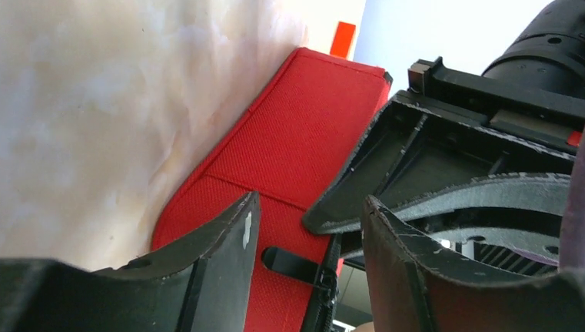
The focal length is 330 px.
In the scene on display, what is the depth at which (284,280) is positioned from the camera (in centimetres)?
15.2

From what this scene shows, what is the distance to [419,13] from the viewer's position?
0.707 metres

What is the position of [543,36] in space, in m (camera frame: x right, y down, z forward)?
(0.136, -0.070, 0.171)

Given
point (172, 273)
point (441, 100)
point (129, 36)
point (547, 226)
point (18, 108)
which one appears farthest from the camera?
point (441, 100)

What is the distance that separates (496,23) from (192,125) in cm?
74.2

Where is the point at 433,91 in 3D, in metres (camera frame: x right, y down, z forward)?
(0.073, -0.039, 0.168)

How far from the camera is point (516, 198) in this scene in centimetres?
13.2

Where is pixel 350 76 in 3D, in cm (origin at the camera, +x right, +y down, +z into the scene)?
(4.5, -6.9, 25.3)

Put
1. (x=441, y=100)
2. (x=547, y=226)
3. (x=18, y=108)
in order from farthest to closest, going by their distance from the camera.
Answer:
1. (x=441, y=100)
2. (x=547, y=226)
3. (x=18, y=108)

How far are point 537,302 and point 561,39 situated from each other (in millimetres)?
188

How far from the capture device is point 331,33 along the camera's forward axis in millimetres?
450

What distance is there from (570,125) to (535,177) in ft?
0.098

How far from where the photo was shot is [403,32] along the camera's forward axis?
74.9cm

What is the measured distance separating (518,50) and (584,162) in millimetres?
114

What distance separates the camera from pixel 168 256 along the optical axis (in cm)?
8.0

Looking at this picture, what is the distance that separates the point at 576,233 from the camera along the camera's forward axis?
86mm

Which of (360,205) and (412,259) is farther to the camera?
(360,205)

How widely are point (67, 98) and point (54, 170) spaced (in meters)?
0.023

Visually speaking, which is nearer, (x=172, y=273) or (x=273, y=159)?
(x=172, y=273)

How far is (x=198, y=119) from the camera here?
17.9 centimetres

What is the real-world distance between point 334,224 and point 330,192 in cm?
1.8

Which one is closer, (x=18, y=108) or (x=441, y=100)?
(x=18, y=108)

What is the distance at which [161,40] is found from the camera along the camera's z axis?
0.133 m
